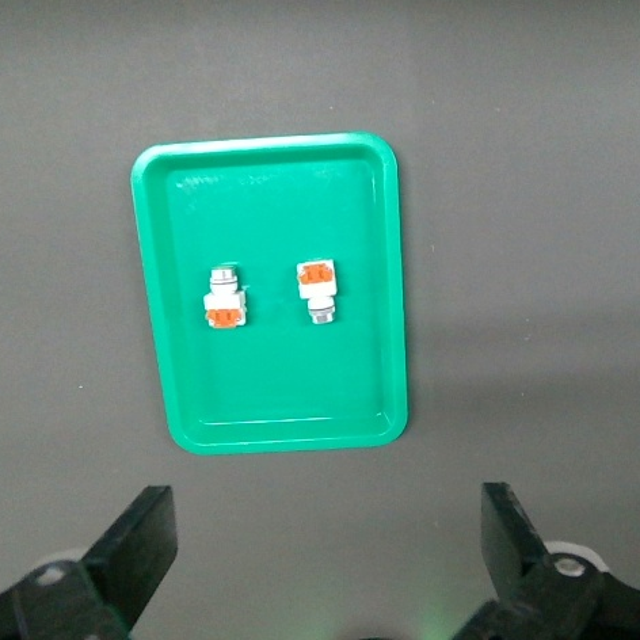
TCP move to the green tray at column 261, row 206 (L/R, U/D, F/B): left: 4 inches, up: 6 inches, forward: 16 inches
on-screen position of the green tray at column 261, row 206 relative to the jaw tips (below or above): above
